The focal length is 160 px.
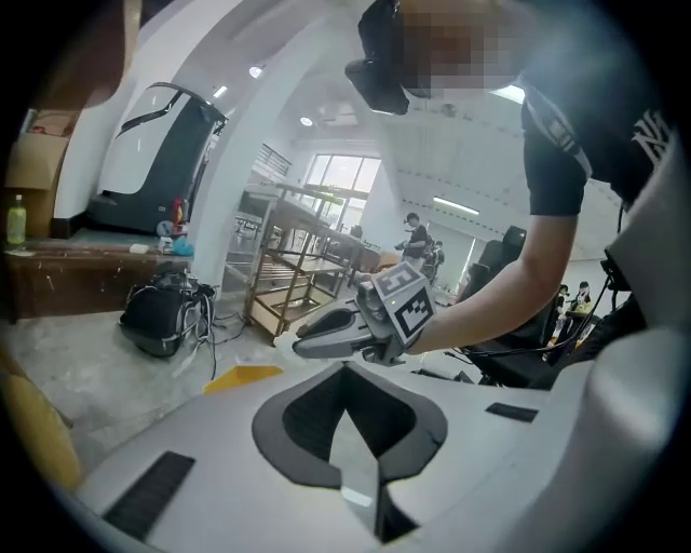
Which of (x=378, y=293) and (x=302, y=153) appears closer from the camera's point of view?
(x=378, y=293)

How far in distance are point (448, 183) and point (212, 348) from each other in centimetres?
459.8

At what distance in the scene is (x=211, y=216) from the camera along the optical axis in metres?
0.72

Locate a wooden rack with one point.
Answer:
[290,270]

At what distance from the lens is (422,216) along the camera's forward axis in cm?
492.5

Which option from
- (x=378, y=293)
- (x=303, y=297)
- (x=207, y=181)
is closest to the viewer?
(x=378, y=293)

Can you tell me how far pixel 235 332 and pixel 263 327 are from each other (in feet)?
0.51

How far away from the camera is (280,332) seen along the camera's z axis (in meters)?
0.79

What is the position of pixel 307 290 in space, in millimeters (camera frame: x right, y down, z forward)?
(-351, 118, 1425)

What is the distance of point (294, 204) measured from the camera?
0.90 meters

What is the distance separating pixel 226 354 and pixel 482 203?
515.2cm

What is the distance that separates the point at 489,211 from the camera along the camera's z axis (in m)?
3.28

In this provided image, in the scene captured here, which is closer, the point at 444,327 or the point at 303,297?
the point at 444,327

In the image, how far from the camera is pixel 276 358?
0.71 m

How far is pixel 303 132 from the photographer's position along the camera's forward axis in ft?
17.29

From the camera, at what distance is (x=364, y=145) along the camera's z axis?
5038 mm

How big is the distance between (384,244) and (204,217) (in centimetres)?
501.4

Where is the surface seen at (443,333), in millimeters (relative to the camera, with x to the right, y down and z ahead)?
(147, 86, 220)
